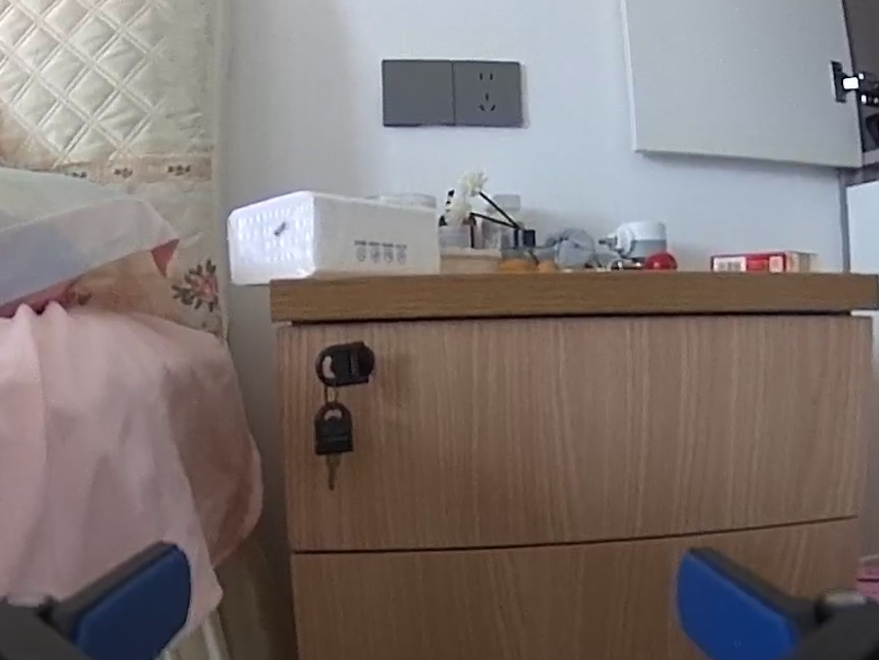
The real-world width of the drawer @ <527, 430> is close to 14.2 cm.
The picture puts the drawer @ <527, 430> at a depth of 46.8 cm.
